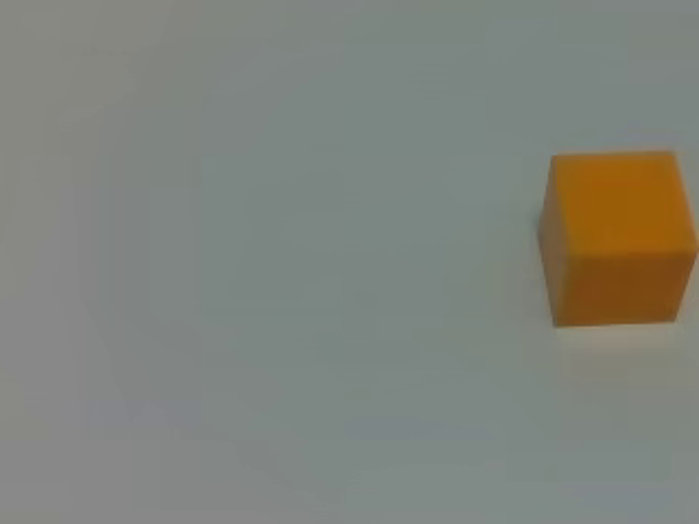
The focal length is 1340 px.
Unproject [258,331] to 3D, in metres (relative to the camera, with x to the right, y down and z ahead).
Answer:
(-0.026, 0.020, 0.396)

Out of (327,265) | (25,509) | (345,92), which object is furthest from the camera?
(345,92)

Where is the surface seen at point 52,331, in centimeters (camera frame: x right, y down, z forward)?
(-8.4, 2.0, 39.7)

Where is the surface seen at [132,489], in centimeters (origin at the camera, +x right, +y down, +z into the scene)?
(-5.7, 6.0, 36.5)

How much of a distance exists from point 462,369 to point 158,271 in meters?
0.10

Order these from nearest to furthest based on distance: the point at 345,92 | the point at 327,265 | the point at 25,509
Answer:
the point at 25,509, the point at 327,265, the point at 345,92

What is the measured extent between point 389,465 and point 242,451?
0.04m

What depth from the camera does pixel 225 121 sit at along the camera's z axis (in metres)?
0.45

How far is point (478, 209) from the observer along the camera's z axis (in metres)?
0.42

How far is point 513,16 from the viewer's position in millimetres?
480

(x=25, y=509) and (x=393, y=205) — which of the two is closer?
(x=25, y=509)

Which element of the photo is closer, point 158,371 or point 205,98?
point 158,371

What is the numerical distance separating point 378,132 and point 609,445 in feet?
0.45

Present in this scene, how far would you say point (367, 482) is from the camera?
1.195 ft

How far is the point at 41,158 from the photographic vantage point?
0.44 m

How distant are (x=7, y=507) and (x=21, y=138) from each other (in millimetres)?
132

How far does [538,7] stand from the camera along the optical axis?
0.48 meters

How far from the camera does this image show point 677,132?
0.45 meters

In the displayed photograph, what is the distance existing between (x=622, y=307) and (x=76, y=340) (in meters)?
0.16

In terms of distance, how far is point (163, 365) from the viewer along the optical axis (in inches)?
15.31

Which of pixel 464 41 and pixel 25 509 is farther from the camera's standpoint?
pixel 464 41

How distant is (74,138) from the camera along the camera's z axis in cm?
44.4

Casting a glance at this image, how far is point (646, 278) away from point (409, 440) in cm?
8.3
